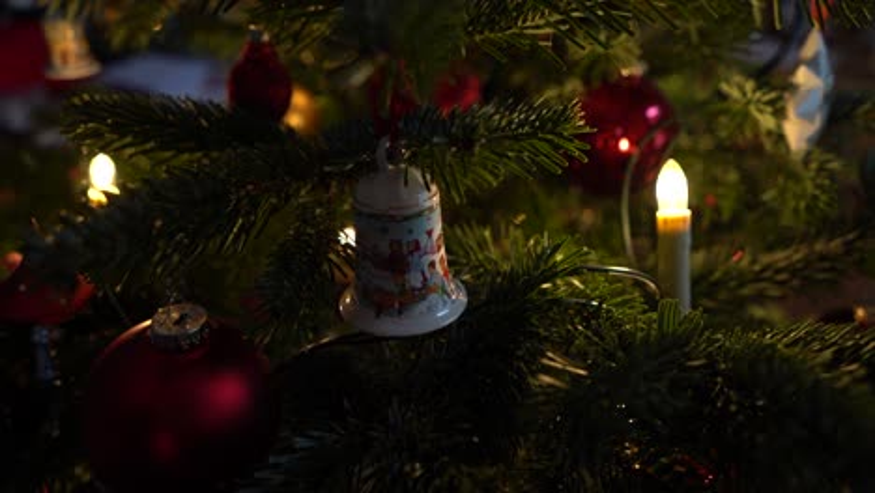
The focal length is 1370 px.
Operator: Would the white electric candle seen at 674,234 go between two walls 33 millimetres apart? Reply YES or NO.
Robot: YES.
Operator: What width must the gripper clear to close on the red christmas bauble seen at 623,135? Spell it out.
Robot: Forty-nine millimetres.
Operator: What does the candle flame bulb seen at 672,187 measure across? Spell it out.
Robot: Fourteen millimetres.
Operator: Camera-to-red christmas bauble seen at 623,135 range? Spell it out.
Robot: Seven hundred seventy millimetres.
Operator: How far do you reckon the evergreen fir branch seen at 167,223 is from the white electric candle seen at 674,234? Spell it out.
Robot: Two hundred forty-eight millimetres.
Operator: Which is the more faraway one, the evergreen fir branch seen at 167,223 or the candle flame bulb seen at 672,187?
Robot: The candle flame bulb.
